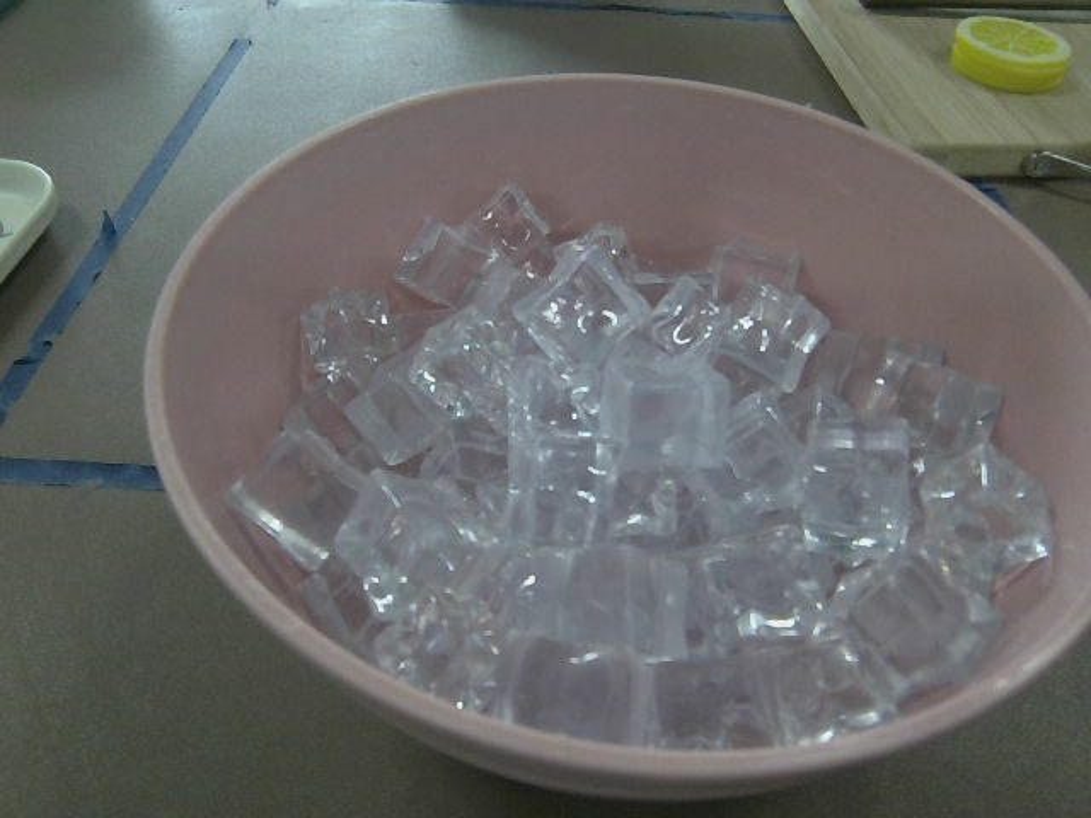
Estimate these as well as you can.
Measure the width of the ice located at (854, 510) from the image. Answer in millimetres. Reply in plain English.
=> From the image, the width of the ice located at (854, 510) is estimated at 23 mm.
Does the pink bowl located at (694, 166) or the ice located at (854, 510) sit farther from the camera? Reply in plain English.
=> Comparing the ice located at (854, 510) and the pink bowl located at (694, 166), the more distant object is the pink bowl.
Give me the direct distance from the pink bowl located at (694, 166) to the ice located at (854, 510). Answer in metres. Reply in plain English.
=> From the pink bowl located at (694, 166) to the ice located at (854, 510) it is 0.127 m.
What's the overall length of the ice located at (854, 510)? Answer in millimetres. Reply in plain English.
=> The overall length of the ice located at (854, 510) works out to 32 mm.
